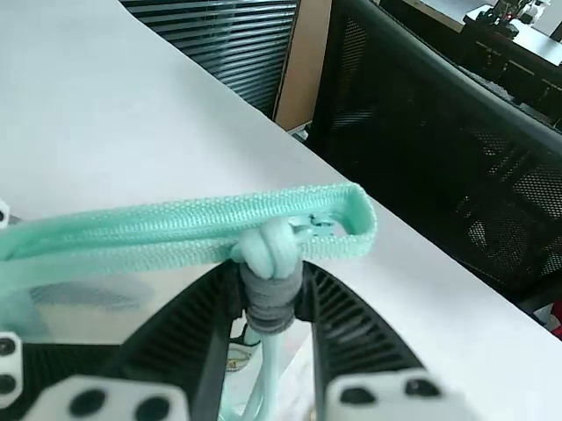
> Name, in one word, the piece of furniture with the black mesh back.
Chair
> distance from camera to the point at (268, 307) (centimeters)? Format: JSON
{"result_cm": 12.3}
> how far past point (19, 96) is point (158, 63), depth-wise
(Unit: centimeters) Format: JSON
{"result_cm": 12.6}
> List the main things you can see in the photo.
A mint-green strap, a black and white gripper, a white tabletop and a black mesh chair are in view.
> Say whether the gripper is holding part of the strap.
Yes, it is.
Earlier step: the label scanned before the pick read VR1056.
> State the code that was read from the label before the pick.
The label read VR1056.
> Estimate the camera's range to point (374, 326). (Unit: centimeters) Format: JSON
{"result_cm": 9.9}
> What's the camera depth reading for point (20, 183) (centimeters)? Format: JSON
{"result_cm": 35.4}
